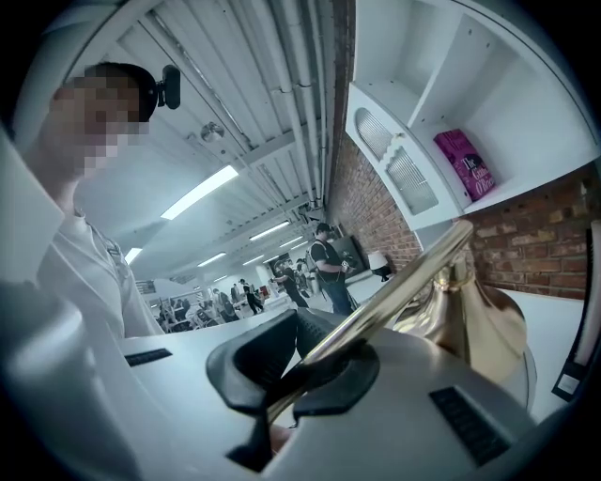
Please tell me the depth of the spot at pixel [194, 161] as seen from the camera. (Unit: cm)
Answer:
136.0 centimetres.
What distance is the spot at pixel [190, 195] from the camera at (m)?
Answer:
1.371 metres.
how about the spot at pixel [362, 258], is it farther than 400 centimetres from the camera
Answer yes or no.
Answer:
No.
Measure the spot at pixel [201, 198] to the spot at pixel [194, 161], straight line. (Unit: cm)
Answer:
47.5 centimetres.
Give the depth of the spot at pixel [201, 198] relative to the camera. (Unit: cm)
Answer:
151.8 centimetres.
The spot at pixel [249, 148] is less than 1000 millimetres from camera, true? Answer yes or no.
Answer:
No.
